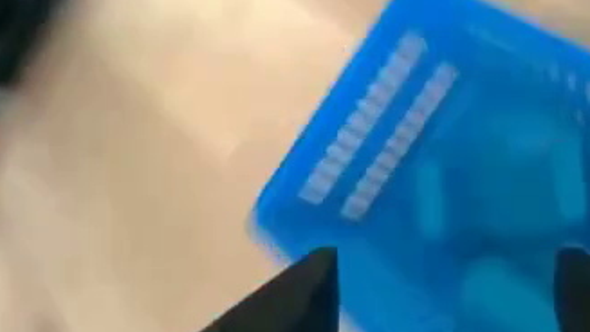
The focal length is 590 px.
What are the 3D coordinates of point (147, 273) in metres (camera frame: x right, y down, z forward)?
(-0.078, 0.059, 0.335)

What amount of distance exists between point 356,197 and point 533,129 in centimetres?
7.7

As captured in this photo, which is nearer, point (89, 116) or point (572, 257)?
point (572, 257)

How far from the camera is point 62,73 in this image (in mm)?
444

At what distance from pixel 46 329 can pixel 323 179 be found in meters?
0.234

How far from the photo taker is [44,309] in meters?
0.382

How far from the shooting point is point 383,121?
231 millimetres

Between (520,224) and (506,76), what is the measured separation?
5.8 centimetres

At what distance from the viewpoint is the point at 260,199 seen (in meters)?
0.220

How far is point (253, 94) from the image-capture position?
32.4 cm

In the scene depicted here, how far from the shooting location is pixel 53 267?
387mm

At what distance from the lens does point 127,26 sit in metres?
0.413

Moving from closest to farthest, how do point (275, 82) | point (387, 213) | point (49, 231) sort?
1. point (387, 213)
2. point (275, 82)
3. point (49, 231)

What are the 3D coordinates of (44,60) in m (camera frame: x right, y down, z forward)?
(-0.179, -0.077, 0.463)

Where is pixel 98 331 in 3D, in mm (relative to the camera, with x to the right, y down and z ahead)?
(-107, 92, 346)

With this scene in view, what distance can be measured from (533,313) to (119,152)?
0.883 ft

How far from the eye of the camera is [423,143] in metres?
0.246

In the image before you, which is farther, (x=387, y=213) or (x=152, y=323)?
(x=152, y=323)

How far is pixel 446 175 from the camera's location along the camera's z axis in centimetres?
23.8

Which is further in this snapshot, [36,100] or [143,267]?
[36,100]

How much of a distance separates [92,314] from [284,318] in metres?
0.304

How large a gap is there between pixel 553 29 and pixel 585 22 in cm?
1.3

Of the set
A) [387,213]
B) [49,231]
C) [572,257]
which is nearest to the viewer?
[572,257]
